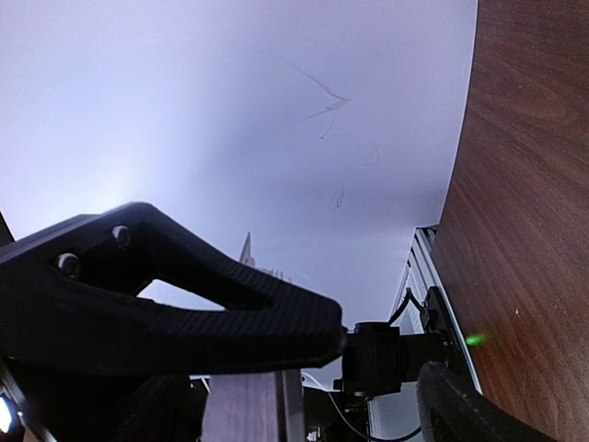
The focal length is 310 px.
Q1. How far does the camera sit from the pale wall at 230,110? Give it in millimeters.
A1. 407

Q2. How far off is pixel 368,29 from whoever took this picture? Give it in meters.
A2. 0.333

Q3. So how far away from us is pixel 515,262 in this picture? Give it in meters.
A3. 0.234

